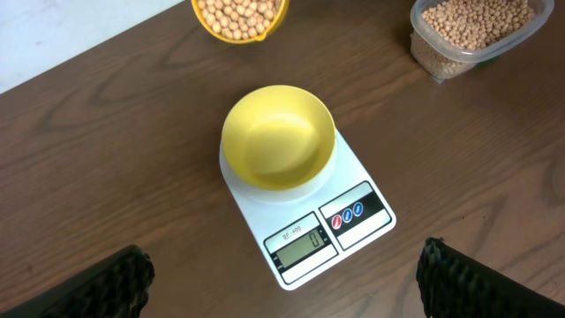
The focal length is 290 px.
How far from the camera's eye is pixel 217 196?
1.206 ft

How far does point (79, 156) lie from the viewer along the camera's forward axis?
1.320 feet

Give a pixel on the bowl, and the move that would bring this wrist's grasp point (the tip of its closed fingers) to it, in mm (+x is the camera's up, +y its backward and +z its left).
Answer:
[278,137], offset (60, -243, 7)

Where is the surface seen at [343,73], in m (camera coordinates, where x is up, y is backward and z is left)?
(0.125, -0.418, -0.086)

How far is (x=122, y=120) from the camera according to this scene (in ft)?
1.37

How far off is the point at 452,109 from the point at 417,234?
17.9 cm

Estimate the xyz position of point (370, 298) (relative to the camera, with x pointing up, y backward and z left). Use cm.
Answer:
(-15.3, -31.5, -9.4)

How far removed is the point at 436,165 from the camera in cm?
36.1

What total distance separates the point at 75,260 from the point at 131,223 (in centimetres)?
7.9

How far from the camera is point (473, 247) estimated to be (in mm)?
326

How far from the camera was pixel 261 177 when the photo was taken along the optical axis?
325 millimetres

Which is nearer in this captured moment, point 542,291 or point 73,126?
point 542,291

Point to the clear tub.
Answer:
(433, 54)

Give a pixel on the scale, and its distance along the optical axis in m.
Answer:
[353,191], 0.336 m

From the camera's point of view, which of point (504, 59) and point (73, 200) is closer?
point (73, 200)

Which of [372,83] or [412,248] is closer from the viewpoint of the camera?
[412,248]

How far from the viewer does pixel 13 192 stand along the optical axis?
390mm

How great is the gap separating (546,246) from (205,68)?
1.627 feet

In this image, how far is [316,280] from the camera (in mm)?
325

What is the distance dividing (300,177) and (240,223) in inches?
3.89
